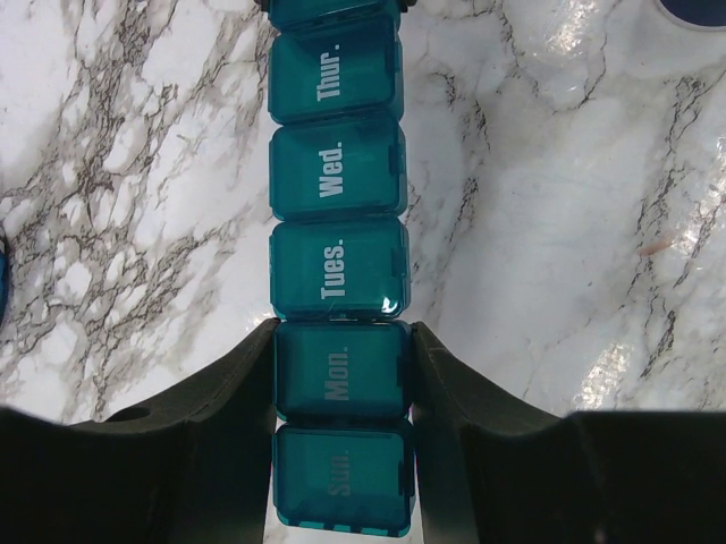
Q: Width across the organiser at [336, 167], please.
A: ~4.0cm.
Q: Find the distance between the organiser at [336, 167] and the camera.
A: ~12.6cm.
